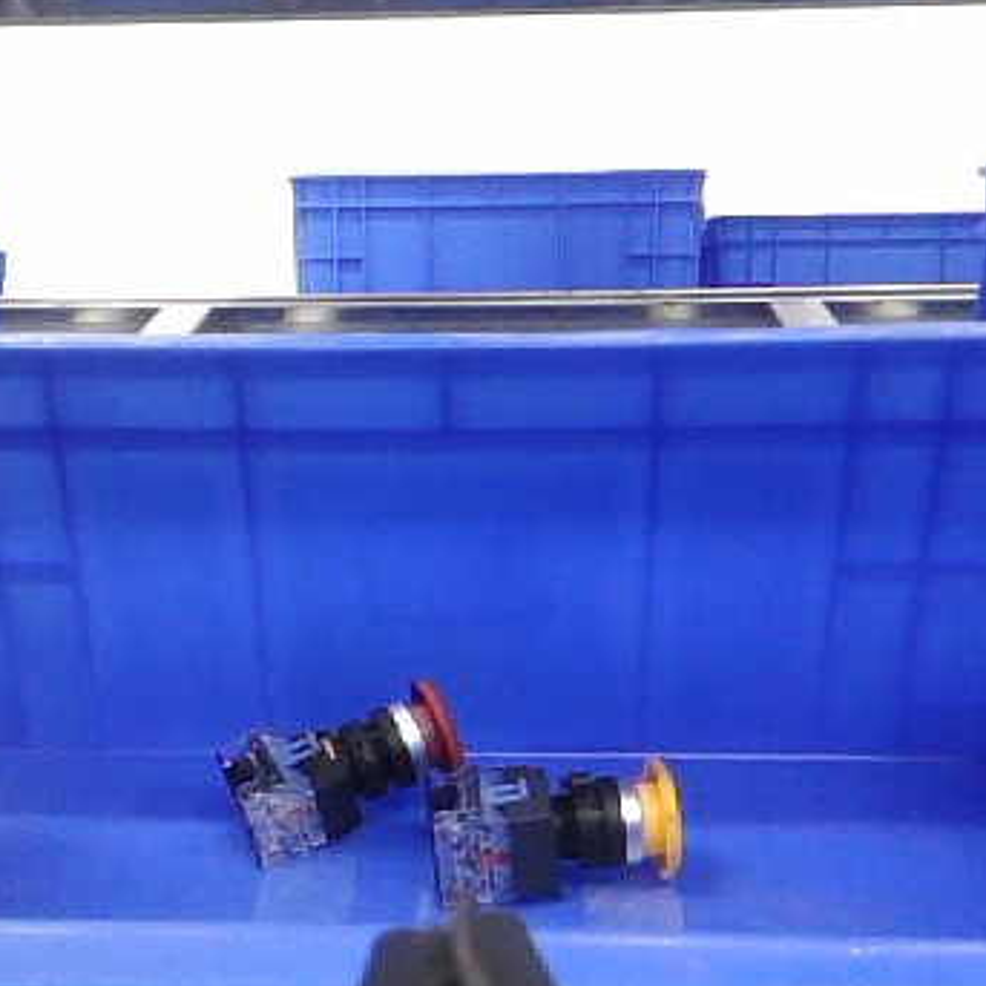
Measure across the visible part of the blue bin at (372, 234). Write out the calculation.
True size ≈ 41.8 cm
Edge pixels: (298, 236), (700, 228)
Apparent size = sqrt((700 - 298)^2 + (236 - 228)^2) = 402 px
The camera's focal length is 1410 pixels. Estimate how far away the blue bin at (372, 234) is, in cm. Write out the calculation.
Distance from the camera = focal length * true size / apparent size = 1410 * 41.8 / 402 = 146.6 cm
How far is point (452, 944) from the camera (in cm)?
10.7
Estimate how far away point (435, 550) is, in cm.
49.5
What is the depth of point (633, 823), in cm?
45.3
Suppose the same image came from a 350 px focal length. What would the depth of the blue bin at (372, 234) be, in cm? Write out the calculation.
Distance from the camera = focal length * true size / apparent size = 350 * 41.8 / 402 = 36.4 cm
